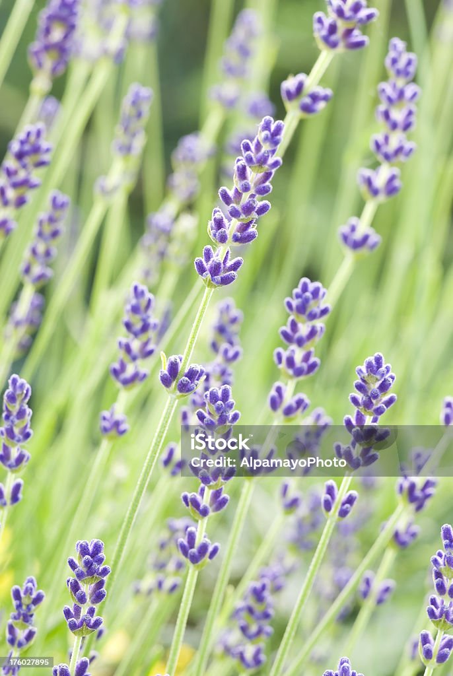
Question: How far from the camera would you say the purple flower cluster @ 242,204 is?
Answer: ~28.1 cm.

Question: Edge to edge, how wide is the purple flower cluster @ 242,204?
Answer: ~1.1 cm.

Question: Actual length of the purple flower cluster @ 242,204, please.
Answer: ~4.0 cm.

